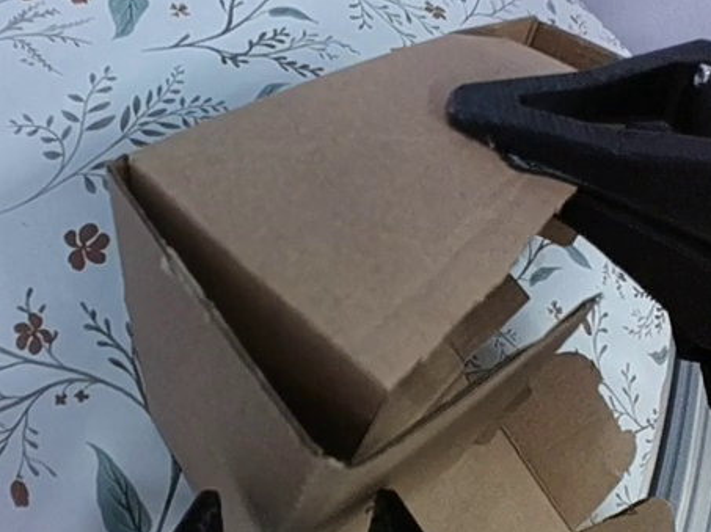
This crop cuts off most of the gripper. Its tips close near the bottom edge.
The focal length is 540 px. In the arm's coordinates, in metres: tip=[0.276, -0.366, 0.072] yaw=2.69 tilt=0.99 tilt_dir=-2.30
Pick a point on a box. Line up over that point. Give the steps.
Box: pixel (320, 240)
Spot straight below the gripper: (298, 517)
Error right in the picture ~ -0.012 m (as if seen from straight overhead; perspective puts the point's pixel right of the landing spot)
Error up in the picture ~ 0.040 m
Picture right, in the arm's axes = (cos(yaw), sin(yaw)) = (cos(2.69), sin(2.69)) = (-0.900, 0.436)
Picture up, in the arm's axes = (-sin(yaw), cos(yaw)) = (-0.436, -0.900)
Move = error right * picture right + error up * picture up = -0.012 * (-0.900, 0.436) + 0.040 * (-0.436, -0.900) = (-0.007, -0.041) m
Target = tip + move = (0.276, -0.366) + (-0.007, -0.041) = (0.269, -0.407) m
Distance to move = sqrt((-0.007)**2 + (-0.041)**2) = 0.042 m
Already lined up (within 0.02 m)? 0.042 >= 0.02, so no
